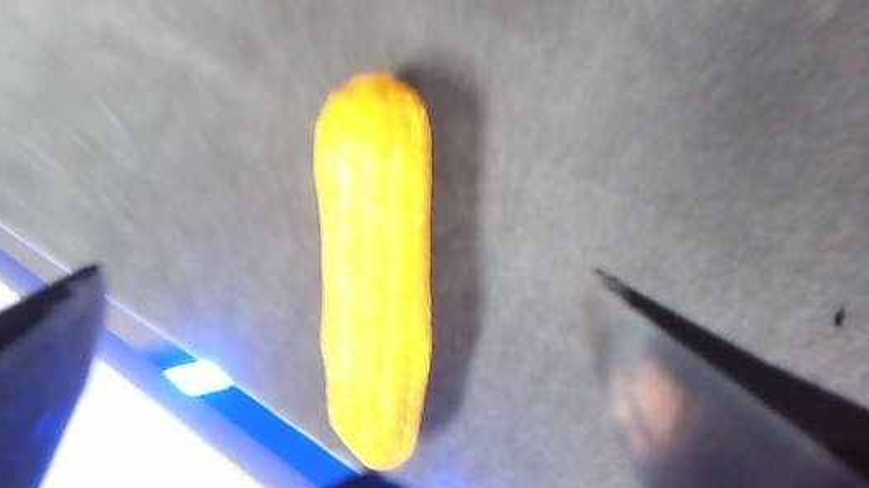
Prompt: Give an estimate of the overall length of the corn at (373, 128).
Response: roughly 138 mm

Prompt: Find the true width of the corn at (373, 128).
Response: roughly 38 mm

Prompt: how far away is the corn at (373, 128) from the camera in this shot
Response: roughly 248 mm

